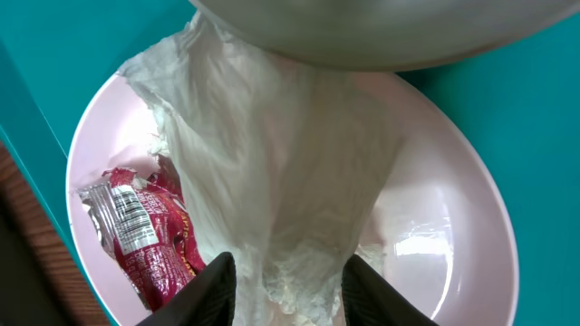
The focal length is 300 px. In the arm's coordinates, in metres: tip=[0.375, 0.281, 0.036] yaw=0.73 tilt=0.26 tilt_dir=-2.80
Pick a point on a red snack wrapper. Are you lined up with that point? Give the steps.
Red snack wrapper: pixel (144, 244)
Spot straight below the gripper: (299, 237)
Gap right in the image: about -0.076 m
Gap up in the image: about -0.021 m
Image right, in the arm's axes = (cos(yaw), sin(yaw)) = (cos(0.73), sin(0.73)) = (0.745, 0.667)
Image up, in the arm's axes = (-sin(yaw), cos(yaw)) = (-0.667, 0.745)
Move = gap right * image right + gap up * image up = -0.076 * (0.745, 0.667) + (-0.021) * (-0.667, 0.745) = (-0.043, -0.066) m
New position = tip + move = (0.375, 0.281) + (-0.043, -0.066) = (0.332, 0.215) m
Distance to move = sqrt((-0.043)^2 + (-0.066)^2) = 0.079 m
Lined up (within 0.02 m)? 0.079 >= 0.02, so no
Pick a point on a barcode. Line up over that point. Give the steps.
Barcode: pixel (121, 210)
Spot straight below the gripper: (299, 237)
Gap right in the image: about -0.086 m
Gap up in the image: about -0.003 m
Image right, in the arm's axes = (cos(yaw), sin(yaw)) = (cos(0.73), sin(0.73)) = (0.745, 0.667)
Image up, in the arm's axes = (-sin(yaw), cos(yaw)) = (-0.667, 0.745)
Move = gap right * image right + gap up * image up = -0.086 * (0.745, 0.667) + (-0.003) * (-0.667, 0.745) = (-0.062, -0.060) m
New position = tip + move = (0.375, 0.281) + (-0.062, -0.060) = (0.313, 0.221) m
Distance to move = sqrt((-0.062)^2 + (-0.060)^2) = 0.086 m
Lined up before the move (within 0.02 m)? 0.086 >= 0.02, so no
